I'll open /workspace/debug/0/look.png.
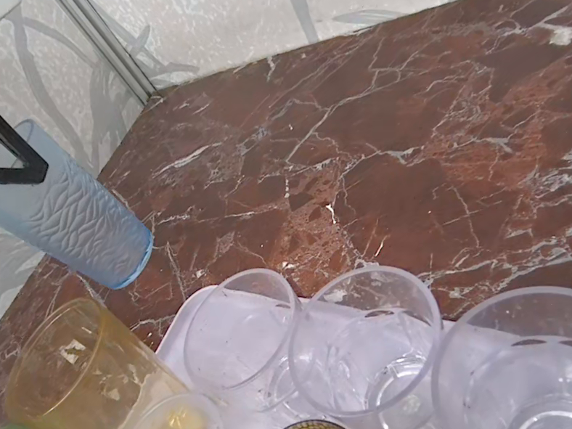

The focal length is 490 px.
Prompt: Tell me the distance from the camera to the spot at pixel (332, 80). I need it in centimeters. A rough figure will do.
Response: 62 cm

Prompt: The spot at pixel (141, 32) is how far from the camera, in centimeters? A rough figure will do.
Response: 89 cm

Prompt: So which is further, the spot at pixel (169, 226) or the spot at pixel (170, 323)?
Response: The spot at pixel (169, 226)

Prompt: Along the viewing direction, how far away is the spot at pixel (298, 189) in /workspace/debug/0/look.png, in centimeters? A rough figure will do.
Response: 52 cm

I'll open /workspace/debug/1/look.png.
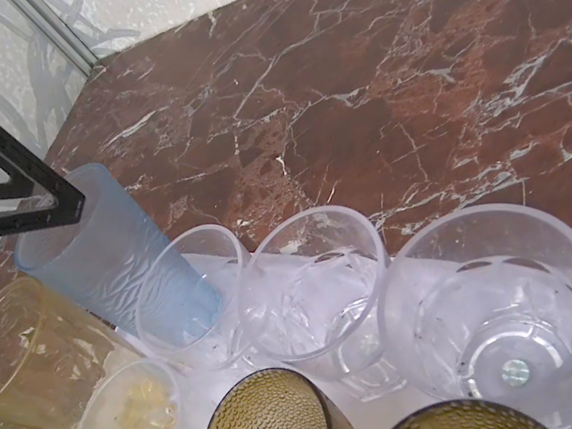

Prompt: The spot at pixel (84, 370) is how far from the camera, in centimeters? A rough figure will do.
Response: 29 cm

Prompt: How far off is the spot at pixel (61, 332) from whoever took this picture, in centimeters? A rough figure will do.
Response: 28 cm

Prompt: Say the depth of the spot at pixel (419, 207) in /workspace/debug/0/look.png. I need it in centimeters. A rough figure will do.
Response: 42 cm

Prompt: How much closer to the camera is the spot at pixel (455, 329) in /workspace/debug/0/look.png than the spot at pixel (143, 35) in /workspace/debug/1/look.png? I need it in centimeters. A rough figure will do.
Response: 64 cm

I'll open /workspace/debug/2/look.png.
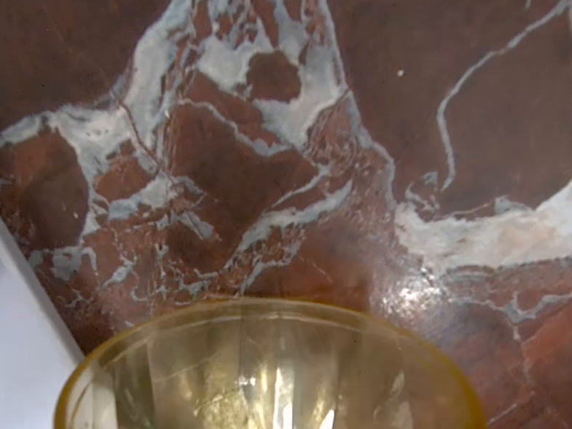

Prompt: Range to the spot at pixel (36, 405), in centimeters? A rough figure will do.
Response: 14 cm

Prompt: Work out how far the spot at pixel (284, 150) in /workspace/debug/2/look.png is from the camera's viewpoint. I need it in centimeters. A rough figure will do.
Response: 14 cm

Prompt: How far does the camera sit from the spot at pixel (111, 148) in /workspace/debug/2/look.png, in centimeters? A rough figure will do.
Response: 13 cm

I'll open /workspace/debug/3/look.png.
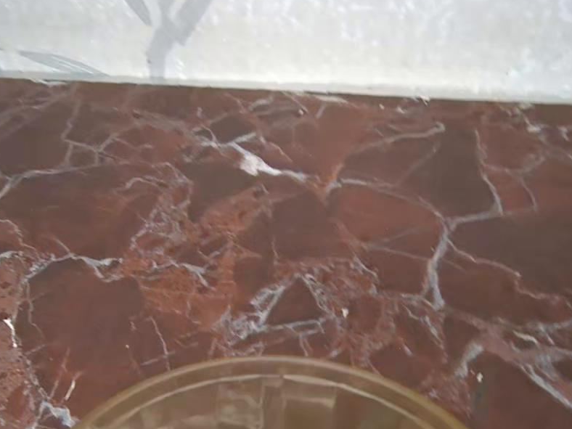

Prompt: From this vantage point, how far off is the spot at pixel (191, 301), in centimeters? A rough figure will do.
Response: 38 cm

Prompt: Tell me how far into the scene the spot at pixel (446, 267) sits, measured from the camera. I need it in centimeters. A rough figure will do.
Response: 39 cm

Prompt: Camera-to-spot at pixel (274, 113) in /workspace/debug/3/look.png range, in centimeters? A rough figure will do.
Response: 51 cm

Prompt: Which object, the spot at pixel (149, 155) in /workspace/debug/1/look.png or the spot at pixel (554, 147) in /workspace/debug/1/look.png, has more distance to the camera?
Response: The spot at pixel (149, 155) in /workspace/debug/1/look.png

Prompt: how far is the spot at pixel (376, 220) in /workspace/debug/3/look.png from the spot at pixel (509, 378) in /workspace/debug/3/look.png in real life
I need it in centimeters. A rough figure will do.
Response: 15 cm

